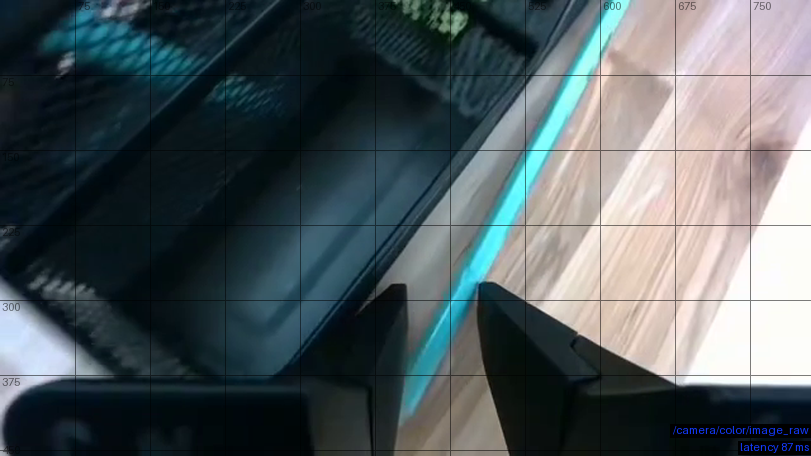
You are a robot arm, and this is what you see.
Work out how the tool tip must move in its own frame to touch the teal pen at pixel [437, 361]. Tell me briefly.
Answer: It's 0.3 centimetres to the left, 1.2 centimetres down and 0.9 centimetres back.
